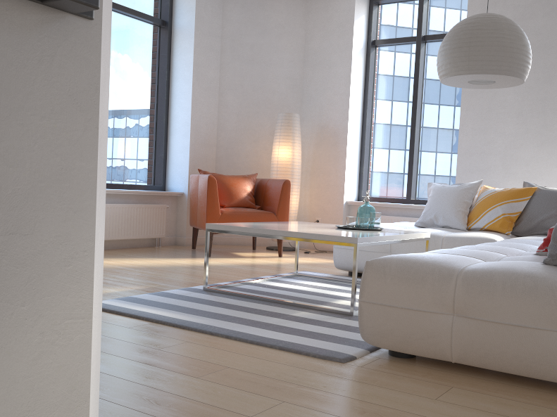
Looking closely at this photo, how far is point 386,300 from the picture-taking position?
2.53 m

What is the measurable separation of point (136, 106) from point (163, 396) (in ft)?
17.6

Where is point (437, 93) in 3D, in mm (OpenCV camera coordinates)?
(1795, -1293, 7035)

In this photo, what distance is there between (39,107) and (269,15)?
688cm

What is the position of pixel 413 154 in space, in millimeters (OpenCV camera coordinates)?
(1533, -614, 7059)

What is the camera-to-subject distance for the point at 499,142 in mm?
6184

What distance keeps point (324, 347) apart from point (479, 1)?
16.0ft

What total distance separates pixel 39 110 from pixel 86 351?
14.2 inches

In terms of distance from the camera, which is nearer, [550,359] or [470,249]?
[550,359]

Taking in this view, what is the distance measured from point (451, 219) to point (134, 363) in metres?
3.50

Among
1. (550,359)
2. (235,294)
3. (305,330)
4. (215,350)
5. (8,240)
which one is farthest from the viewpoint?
(235,294)

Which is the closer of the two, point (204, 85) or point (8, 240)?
point (8, 240)

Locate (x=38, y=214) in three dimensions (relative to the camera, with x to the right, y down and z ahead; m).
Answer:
(-0.33, 0.01, 0.87)

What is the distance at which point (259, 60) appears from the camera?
7406mm

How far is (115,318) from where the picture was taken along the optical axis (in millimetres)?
3126

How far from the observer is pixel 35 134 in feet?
2.81

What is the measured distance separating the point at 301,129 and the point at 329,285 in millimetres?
3400

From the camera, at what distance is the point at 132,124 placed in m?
6.91

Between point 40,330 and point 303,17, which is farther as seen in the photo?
point 303,17

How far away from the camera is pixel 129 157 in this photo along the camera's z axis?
6888mm

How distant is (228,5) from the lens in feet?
24.0

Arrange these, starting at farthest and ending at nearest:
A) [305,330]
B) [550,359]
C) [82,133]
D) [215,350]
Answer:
1. [305,330]
2. [215,350]
3. [550,359]
4. [82,133]

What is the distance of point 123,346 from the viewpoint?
259 centimetres
